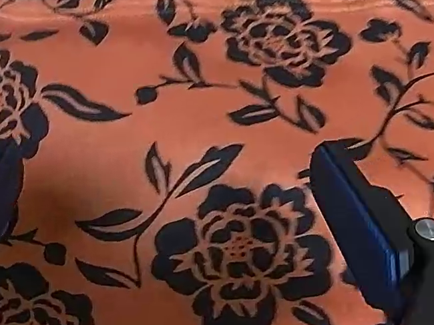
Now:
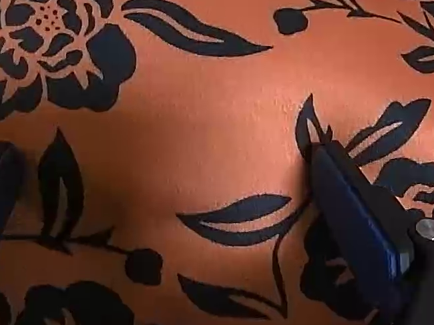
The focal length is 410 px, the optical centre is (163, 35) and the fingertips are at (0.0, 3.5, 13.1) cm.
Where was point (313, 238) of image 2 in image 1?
[160, 239]
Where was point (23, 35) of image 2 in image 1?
out of view
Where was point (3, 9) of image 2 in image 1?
out of view
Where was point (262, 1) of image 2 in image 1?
[130, 81]
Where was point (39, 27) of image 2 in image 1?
out of view
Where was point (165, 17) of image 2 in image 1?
[67, 96]
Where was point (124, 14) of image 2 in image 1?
[42, 95]
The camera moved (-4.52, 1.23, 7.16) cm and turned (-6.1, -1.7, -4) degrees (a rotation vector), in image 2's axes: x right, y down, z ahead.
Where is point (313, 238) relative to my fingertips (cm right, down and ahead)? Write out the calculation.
Same point in image 1: (160, 239)
Lens distortion: too large to triangulate
Estimated depth ≈ 10.2 cm
Right of the camera ≈ 4.3 cm
Down from the camera ≈ 5.9 cm
From the fingertips = (right, down, depth) - fingertips = (4.3, 5.9, 10.2) - (0.0, 3.5, 13.1) = (4.3, 2.4, -2.9) cm
Between the fingers? maybe
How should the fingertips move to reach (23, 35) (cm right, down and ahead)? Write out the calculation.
Same point in image 1: out of view, so can't triangulate
Estimated depth ≈ 14.1 cm
Right of the camera ≈ -5.0 cm
Down from the camera ≈ 0.0 cm
From the fingertips = (right, down, depth) - fingertips = (-5.0, 0.0, 14.1) - (0.0, 3.5, 13.1) = (-5.0, -3.5, 1.0) cm
Between the fingers? no
